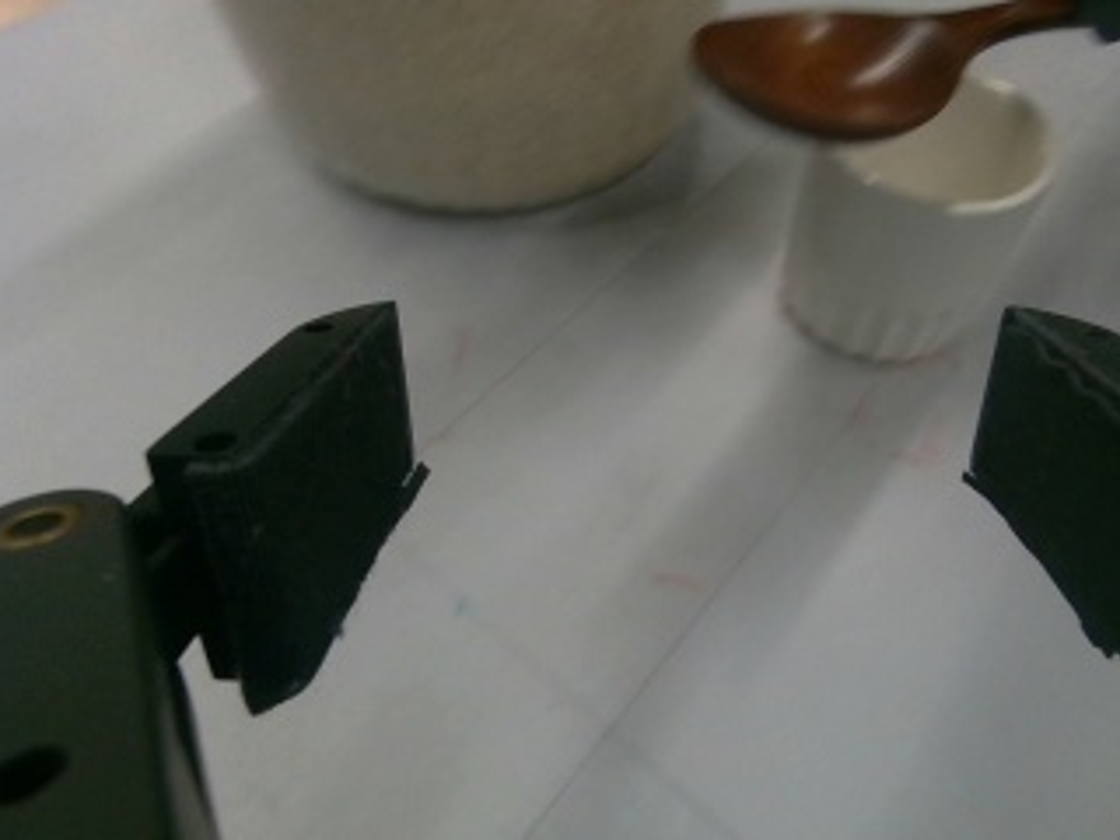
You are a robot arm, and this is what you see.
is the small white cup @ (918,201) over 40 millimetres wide Yep
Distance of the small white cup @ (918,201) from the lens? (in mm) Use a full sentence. Measured from the camera, the small white cup @ (918,201) is 185 millimetres away.
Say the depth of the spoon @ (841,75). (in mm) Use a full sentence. The distance from the camera to the spoon @ (841,75) is 162 millimetres.
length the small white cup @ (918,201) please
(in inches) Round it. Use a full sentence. The longest measurement of the small white cup @ (918,201) is around 3 inches.
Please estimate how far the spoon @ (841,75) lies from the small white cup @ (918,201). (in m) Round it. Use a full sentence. A straight line from the spoon @ (841,75) to the small white cup @ (918,201) would be 0.04 metres long.
